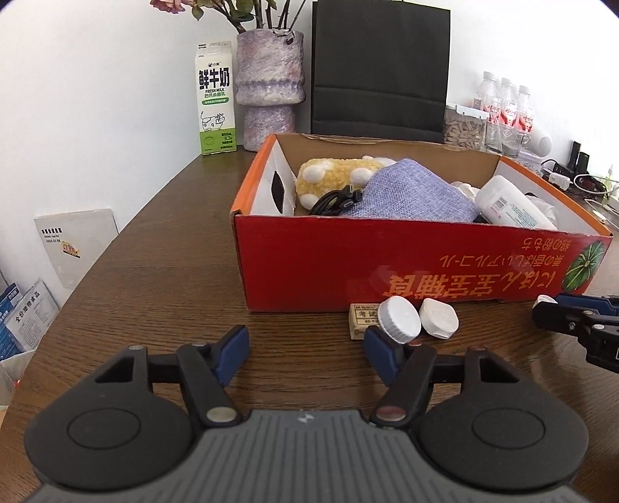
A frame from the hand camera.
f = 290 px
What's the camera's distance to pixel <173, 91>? approx. 53.0 cm
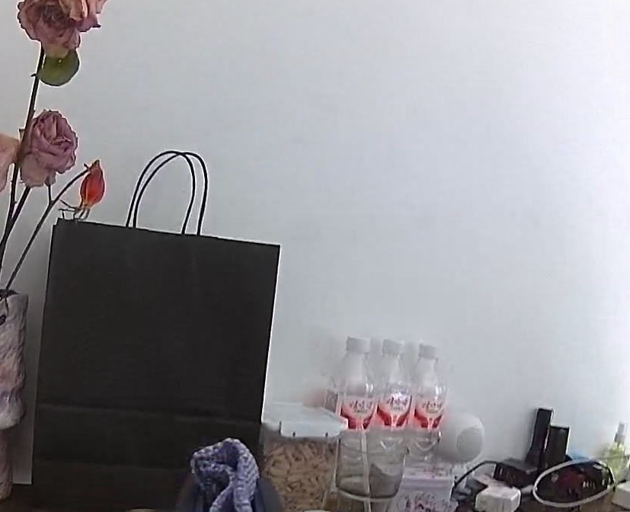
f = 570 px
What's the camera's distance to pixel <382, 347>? approx. 80.0 cm
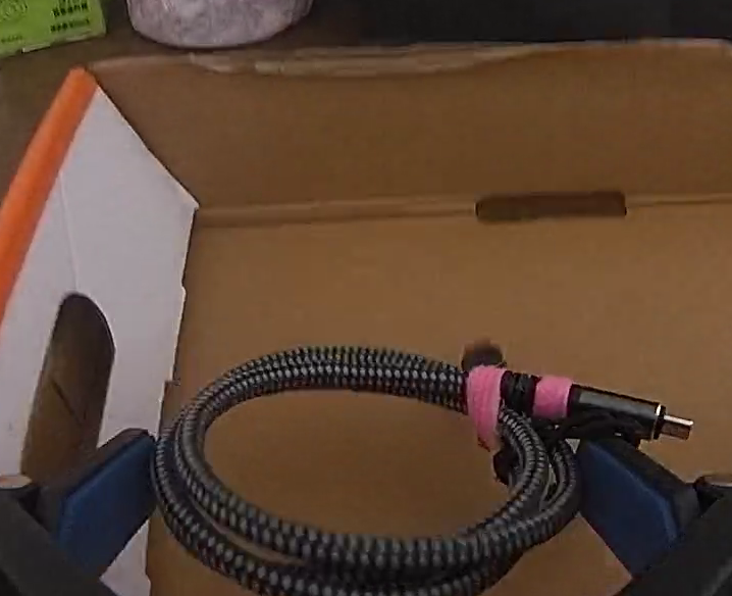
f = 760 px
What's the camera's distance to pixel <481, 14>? approx. 37.8 cm
